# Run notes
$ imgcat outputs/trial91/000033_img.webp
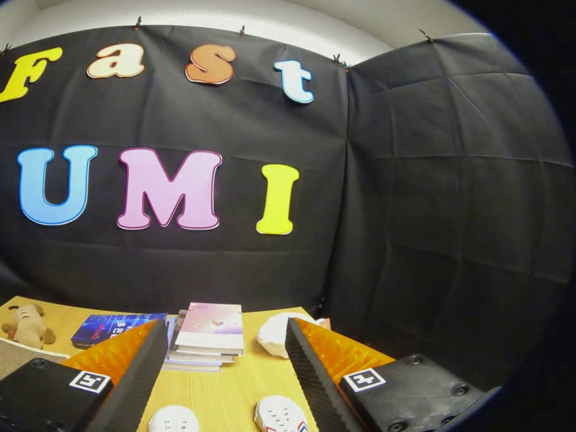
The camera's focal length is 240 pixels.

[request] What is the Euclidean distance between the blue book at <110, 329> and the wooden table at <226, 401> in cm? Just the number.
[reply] 37.2
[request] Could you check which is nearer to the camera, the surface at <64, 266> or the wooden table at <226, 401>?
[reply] wooden table at <226, 401>
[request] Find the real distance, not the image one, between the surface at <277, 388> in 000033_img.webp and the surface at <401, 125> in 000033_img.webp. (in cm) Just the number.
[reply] 117.3
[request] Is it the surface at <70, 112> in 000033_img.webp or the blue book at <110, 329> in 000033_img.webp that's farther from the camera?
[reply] surface at <70, 112> in 000033_img.webp
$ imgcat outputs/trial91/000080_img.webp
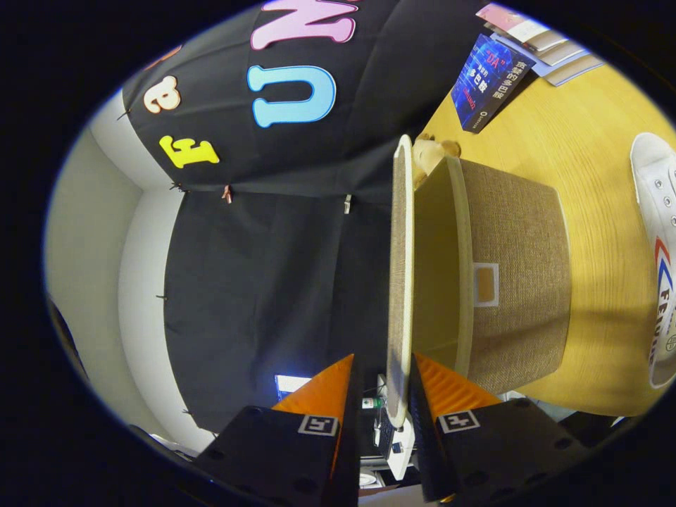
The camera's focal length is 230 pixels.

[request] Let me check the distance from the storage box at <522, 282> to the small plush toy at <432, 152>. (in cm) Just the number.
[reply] 46.9
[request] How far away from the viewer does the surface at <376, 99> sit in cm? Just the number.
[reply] 61.5
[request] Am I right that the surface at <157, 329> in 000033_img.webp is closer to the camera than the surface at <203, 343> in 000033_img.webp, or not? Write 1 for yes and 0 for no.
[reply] 1
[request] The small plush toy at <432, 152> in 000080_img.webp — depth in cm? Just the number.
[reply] 49.5
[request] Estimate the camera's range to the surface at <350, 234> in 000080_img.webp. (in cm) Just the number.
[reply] 117.0
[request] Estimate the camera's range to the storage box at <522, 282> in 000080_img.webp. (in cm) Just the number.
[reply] 16.1
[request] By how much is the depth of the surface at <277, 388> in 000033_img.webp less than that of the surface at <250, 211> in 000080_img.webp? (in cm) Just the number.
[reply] 82.2
